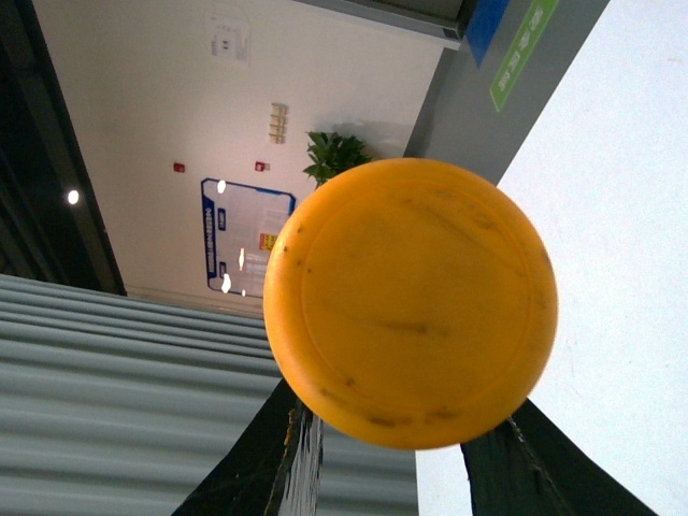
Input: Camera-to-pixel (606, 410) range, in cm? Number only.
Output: 33.0
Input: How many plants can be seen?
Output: There is one plant in view.
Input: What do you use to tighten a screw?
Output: A screwdriver
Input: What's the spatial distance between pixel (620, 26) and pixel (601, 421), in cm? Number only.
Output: 34.3
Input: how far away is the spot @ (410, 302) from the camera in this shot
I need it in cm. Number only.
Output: 6.5
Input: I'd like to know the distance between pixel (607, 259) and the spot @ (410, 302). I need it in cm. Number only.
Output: 35.6
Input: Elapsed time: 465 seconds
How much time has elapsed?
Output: 465 seconds
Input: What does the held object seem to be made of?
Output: It looks like it's made of smooth plastic.
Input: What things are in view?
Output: Orange round object, black gripper, plant, wall board, ridged grey panels, white surface
